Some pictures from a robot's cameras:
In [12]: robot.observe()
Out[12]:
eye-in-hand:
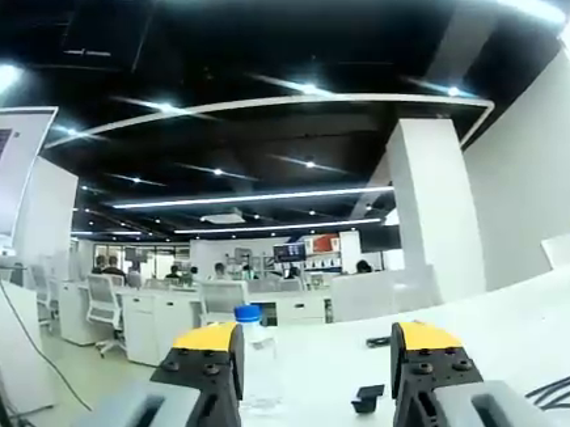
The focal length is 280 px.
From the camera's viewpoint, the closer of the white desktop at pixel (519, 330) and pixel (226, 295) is the white desktop at pixel (519, 330).
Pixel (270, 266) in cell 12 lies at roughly 5.1 m from the camera.
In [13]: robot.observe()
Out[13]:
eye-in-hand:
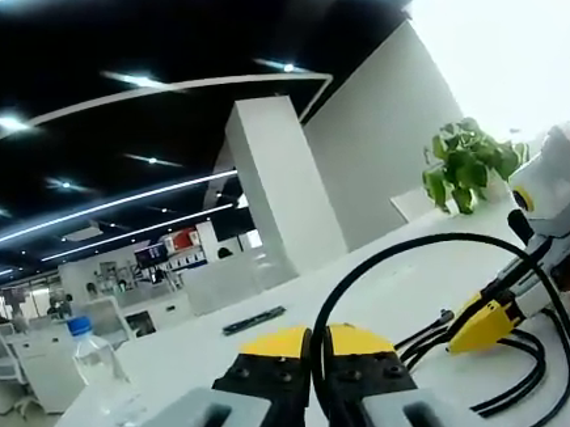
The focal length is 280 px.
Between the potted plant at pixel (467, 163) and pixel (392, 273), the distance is 0.5 m.
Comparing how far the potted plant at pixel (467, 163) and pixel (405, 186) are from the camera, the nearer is the potted plant at pixel (467, 163).
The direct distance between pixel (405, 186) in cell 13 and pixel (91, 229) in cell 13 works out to 5.7 m.
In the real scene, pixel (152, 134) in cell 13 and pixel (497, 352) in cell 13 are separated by 4.0 m, point to point.
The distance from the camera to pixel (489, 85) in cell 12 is 2.3 m.
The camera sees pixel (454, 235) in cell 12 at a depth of 2.4 m.
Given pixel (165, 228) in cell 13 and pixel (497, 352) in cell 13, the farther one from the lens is pixel (165, 228) in cell 13.
